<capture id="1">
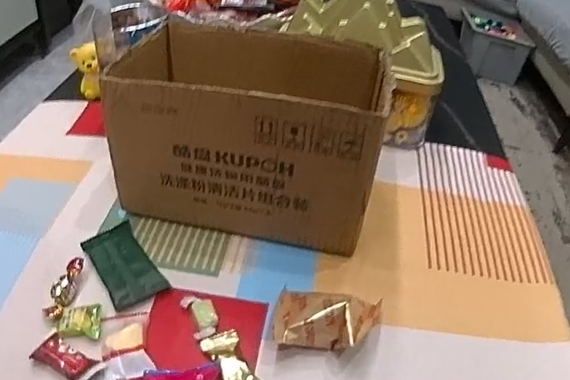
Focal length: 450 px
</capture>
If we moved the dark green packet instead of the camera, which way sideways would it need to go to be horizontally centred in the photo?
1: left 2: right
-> 2
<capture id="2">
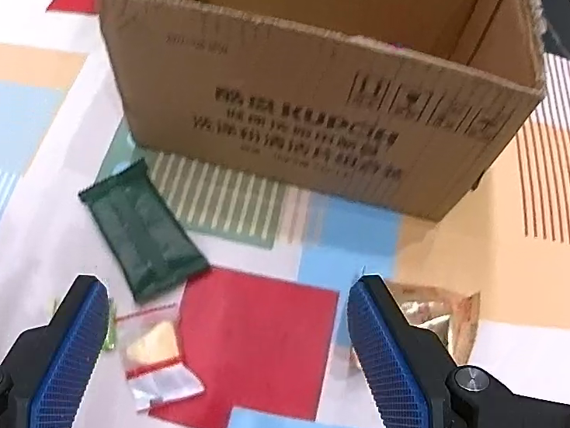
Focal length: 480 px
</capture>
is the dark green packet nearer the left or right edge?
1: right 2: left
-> 2
